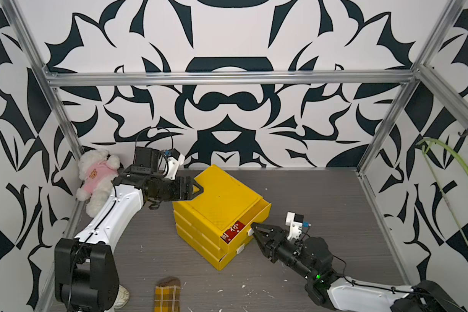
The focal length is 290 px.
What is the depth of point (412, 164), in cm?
97.0
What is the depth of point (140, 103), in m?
1.03
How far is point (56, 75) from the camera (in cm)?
93.2
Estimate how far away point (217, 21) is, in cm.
82.8
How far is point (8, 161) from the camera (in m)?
0.80
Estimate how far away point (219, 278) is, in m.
0.93
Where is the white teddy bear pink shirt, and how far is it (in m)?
(97, 168), 1.093 m
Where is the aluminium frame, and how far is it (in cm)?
(418, 77), 90.5 cm
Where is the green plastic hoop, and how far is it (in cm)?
(433, 141), 84.7 cm
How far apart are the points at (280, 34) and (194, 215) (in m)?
0.59
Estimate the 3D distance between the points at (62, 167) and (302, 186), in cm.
95.3
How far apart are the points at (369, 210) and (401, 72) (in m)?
0.49
